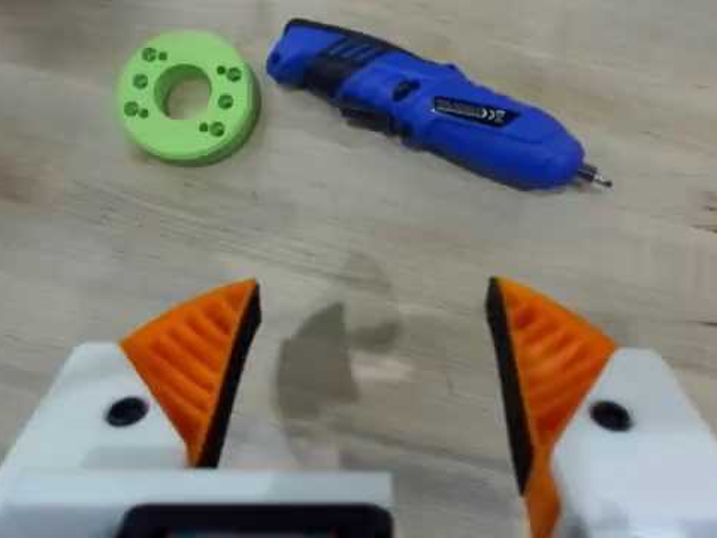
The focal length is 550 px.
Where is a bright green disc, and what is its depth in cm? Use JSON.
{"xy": [187, 54], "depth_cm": 35.4}
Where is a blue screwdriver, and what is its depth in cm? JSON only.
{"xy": [405, 96], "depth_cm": 32.9}
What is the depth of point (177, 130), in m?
0.347
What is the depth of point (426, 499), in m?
0.336
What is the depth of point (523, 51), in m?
0.373
